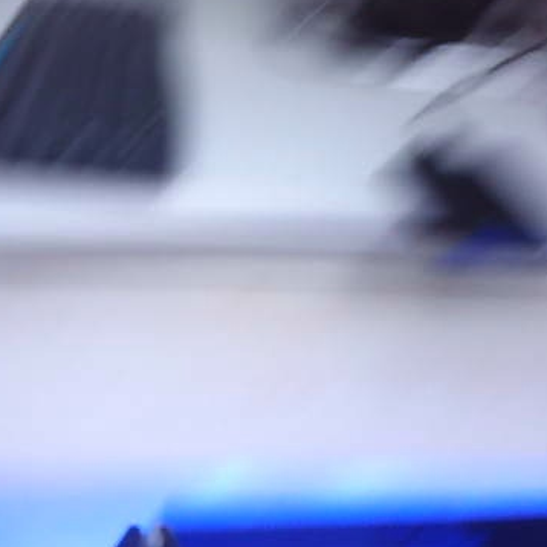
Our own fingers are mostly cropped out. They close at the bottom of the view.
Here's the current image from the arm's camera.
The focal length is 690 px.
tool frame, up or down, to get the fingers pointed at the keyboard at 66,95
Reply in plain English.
In the gripper's own frame, pointing straight at the keyboard at 66,95 requires the gripper to move down.
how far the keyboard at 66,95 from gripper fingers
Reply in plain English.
From the fingertips, the distance to the keyboard at 66,95 comes to 425 mm.
